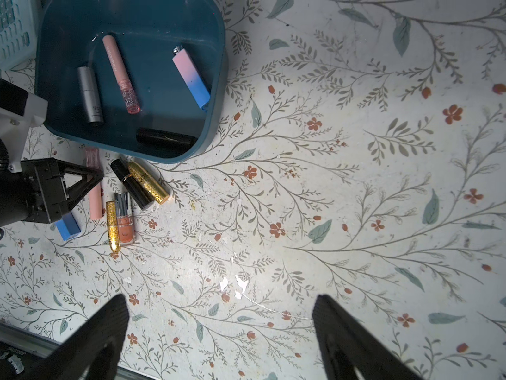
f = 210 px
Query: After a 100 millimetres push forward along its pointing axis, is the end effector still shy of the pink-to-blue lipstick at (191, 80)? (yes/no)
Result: Yes
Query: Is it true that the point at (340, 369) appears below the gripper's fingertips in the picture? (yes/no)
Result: Yes
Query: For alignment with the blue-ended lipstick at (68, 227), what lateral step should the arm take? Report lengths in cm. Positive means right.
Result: -25.2
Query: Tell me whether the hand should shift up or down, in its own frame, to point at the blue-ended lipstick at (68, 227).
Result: down
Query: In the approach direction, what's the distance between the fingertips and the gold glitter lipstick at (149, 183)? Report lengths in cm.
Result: 20.3
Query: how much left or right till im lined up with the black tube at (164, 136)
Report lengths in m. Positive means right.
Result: -0.080
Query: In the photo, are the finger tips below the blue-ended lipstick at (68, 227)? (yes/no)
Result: Yes
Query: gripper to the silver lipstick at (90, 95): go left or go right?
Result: left
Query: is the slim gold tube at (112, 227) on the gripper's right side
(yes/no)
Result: No
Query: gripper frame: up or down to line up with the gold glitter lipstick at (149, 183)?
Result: down
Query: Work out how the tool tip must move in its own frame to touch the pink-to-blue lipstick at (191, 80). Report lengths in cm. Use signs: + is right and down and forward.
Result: (-4.2, -7.9, 22.3)
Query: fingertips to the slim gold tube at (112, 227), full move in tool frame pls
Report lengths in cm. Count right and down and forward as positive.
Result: (-16.8, 10.5, 19.5)
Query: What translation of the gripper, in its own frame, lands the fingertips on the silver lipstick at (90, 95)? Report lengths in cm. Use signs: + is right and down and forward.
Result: (-19.0, -6.0, 25.7)
